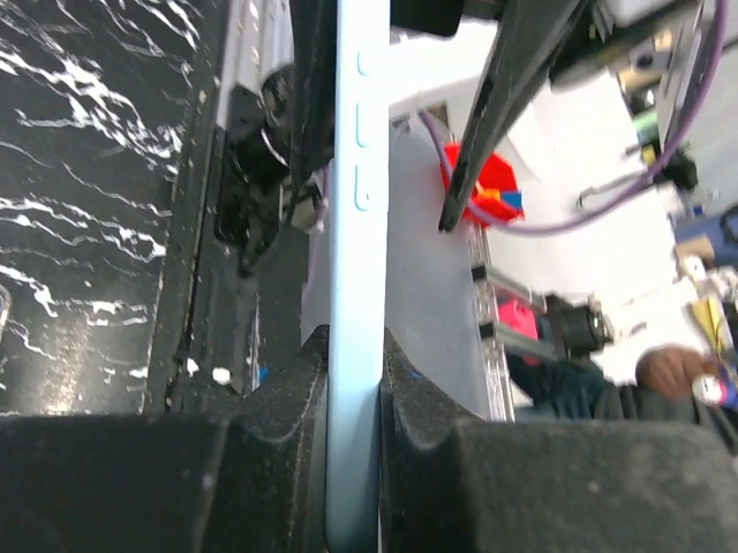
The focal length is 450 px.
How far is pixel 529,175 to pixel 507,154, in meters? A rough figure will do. roughly 0.09 meters
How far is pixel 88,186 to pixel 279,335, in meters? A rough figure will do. roughly 0.21 meters
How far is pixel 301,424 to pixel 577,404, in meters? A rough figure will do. roughly 0.97 meters
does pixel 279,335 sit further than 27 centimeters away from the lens yep
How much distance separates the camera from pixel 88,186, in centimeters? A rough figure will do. roughly 36 centimeters
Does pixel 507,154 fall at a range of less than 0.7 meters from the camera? nope
